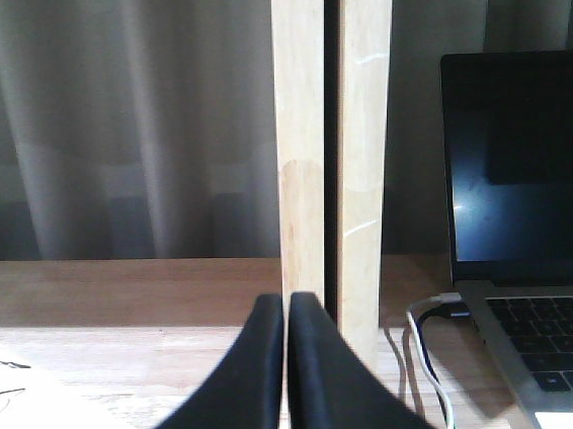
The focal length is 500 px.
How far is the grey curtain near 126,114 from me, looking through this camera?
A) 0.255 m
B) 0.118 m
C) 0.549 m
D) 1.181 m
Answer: C) 0.549 m
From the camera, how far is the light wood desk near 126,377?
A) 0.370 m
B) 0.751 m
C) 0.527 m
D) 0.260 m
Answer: A) 0.370 m
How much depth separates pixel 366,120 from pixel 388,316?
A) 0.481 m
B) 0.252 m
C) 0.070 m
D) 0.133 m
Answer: B) 0.252 m
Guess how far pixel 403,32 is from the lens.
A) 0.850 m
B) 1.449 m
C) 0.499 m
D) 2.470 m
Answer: C) 0.499 m
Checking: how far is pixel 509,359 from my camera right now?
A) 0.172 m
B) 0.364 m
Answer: B) 0.364 m
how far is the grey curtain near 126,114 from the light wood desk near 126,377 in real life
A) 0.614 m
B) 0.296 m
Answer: B) 0.296 m
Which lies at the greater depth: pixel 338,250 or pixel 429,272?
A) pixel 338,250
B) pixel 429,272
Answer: B) pixel 429,272
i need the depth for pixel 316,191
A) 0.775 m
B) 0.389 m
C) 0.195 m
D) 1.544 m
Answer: C) 0.195 m
